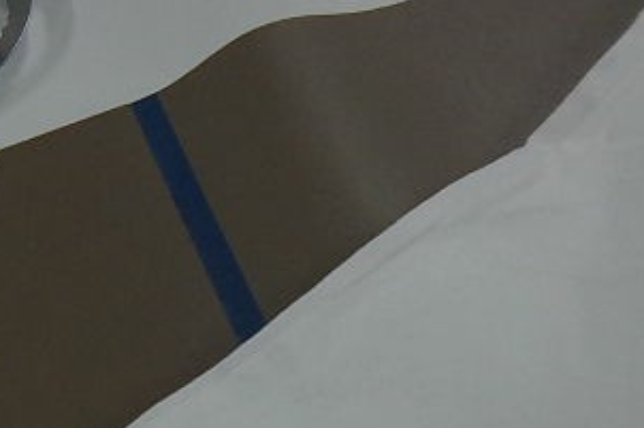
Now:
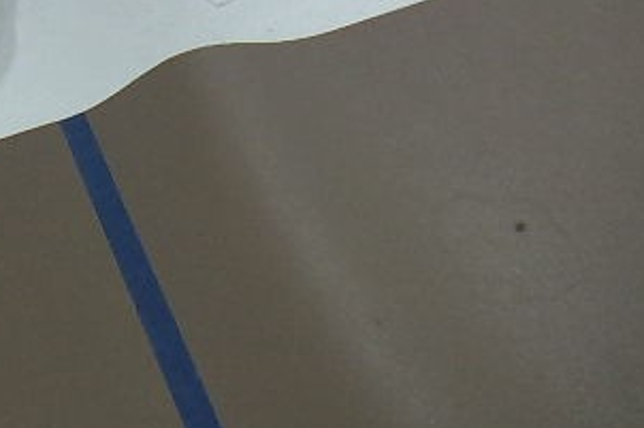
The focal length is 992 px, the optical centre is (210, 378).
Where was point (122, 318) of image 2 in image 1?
[204, 310]
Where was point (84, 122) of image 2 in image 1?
[157, 104]
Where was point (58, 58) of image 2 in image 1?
[117, 34]
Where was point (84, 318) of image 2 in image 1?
[164, 311]
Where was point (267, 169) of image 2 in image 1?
[349, 148]
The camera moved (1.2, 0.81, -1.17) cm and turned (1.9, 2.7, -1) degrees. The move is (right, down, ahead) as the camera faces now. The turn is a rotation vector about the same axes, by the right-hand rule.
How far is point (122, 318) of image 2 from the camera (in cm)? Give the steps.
Same point in image 1: (204, 310)
Lens distortion: small
Corrected for the turn = (204, 310) rotated by (-1.9, -2.7, 1) degrees = (158, 342)
Disparity in x = 158 - 122 = 36 px
Pixels from centre = 158 - 210 = -52 px
Depth = (focal length * move right - pixels from centre * move ahead) / disparity = (992 * 1.2 - (-52) * (-1.17)) / 36 = (1190.4 - 60.84) / 36 = 1129.56 / 36 = 31.4 cm
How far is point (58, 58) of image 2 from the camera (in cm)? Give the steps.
Same point in image 1: (117, 34)
Lens distortion: small
Corrected for the turn = (117, 34) rotated by (-1.9, -2.7, 1) degrees = (77, 67)
Disparity in x = 77 - 58 = 19 px
Pixels from centre = 77 - 210 = -133 px
Depth = (focal length * move right - pixels from centre * move ahead) / disparity = (992 * 1.2 - (-133) * (-1.17)) / 19 = (1190.4 - 155.61) / 19 = 1034.79 / 19 = 54.5 cm
